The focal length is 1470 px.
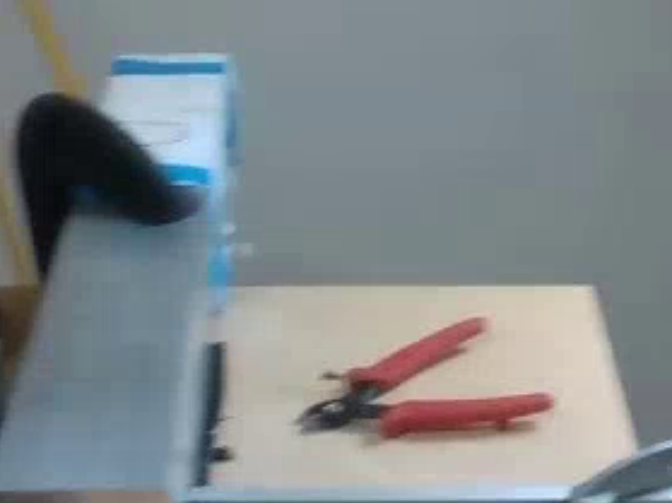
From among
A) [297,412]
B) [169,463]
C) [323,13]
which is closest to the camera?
[169,463]

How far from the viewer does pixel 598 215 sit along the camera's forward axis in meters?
1.418

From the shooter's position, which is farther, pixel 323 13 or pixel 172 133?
pixel 323 13

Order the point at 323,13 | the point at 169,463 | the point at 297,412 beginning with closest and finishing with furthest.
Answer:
the point at 169,463 → the point at 297,412 → the point at 323,13

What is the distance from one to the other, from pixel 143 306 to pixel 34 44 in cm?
62.0

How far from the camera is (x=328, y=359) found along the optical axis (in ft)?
2.796

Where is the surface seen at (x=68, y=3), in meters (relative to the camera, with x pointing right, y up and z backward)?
(-0.233, 0.216, -1.308)

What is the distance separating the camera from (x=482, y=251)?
4.700 ft

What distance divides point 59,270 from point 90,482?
19.6 centimetres

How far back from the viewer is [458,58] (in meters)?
1.346

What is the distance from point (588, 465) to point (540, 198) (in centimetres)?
67.8

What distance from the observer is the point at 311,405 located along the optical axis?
80.8cm

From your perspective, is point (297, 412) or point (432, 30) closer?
point (297, 412)

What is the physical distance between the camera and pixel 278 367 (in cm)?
84.5

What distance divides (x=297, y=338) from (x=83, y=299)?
0.159m

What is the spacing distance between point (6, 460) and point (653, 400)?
99.7 cm

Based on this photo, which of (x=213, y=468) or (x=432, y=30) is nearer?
(x=213, y=468)

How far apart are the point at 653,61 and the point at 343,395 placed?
65.6cm

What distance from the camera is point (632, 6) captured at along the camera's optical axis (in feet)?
4.349

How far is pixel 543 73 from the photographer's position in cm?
135.4

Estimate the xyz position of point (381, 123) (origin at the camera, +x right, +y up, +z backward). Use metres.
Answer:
(0.043, 0.119, -1.373)

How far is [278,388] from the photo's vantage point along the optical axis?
0.824 m

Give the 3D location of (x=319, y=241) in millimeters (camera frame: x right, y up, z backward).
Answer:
(-16, 9, -1424)
